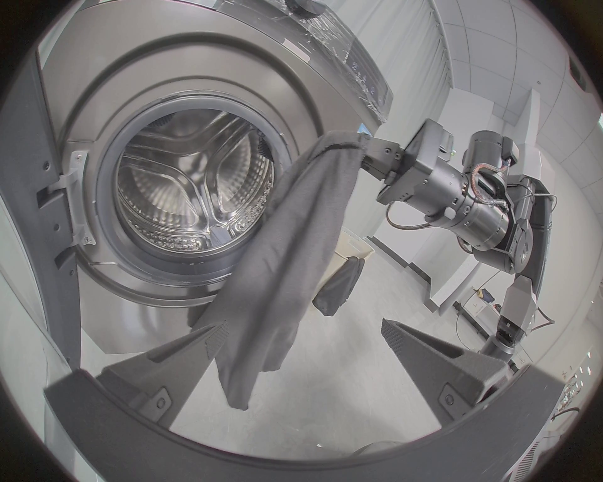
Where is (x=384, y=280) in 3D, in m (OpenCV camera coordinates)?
(0.834, 0.398, 1.493)

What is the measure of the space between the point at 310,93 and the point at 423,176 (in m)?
0.213

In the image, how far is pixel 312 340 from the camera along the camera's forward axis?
0.645m

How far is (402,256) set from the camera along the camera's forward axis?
2147mm

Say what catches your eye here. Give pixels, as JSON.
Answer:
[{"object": "garment", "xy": [282, 252]}]

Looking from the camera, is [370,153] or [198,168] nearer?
[370,153]

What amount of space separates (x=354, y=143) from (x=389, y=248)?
8.150 feet

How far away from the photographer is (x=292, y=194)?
161 millimetres

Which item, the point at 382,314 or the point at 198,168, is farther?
the point at 382,314

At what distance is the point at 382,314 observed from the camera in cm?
100.6

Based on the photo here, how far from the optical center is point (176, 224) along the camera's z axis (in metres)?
0.455

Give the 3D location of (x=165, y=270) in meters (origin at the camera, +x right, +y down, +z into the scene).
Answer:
(-0.254, 0.056, 0.248)

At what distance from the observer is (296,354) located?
55.5cm

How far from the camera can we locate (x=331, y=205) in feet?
0.478

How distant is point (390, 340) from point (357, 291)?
3.741 ft

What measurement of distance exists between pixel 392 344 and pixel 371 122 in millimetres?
399

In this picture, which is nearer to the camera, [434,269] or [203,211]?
[203,211]

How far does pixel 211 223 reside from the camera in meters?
0.552
